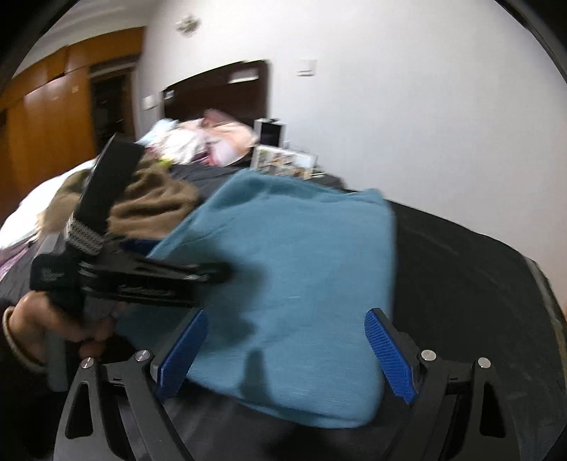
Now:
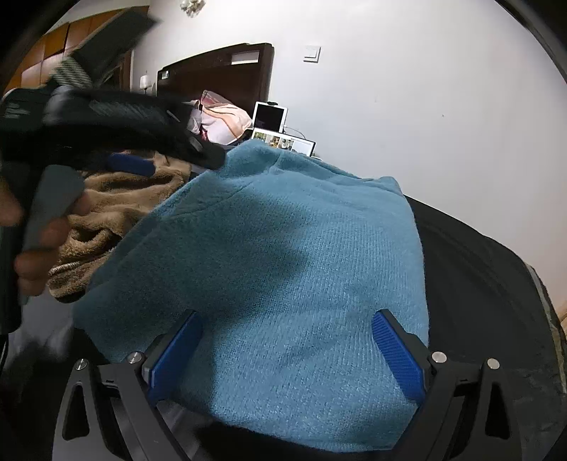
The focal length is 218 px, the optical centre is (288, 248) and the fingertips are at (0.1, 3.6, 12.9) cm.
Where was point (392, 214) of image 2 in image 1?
[369, 225]
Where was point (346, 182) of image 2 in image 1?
[329, 199]
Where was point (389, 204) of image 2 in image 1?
[368, 216]
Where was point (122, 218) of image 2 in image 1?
[142, 242]
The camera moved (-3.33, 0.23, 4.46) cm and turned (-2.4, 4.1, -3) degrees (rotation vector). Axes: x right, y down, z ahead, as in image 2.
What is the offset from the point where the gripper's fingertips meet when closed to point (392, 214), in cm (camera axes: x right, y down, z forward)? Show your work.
Same point in image 1: (369, 225)
Lens distortion: too large to triangulate
Depth by eye ≈ 19.4 cm
Right of the camera ≈ 10.2 cm
Down from the camera ≈ -3.3 cm
Offset = (right, down, depth) − fingertips = (10.2, -3.3, 19.4) − (0.1, 3.6, 12.9) = (10.1, -6.9, 6.5) cm
Is that point where the fingertips would close? no
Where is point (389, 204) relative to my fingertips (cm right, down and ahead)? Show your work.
Same point in image 1: (368, 216)
Lens distortion: too large to triangulate
Depth by eye ≈ 21.0 cm
Right of the camera ≈ 10.8 cm
Down from the camera ≈ -4.6 cm
Offset = (right, down, depth) − fingertips = (10.8, -4.6, 21.0) − (0.1, 3.6, 12.9) = (10.7, -8.2, 8.1) cm
Is that point where the fingertips would close? no
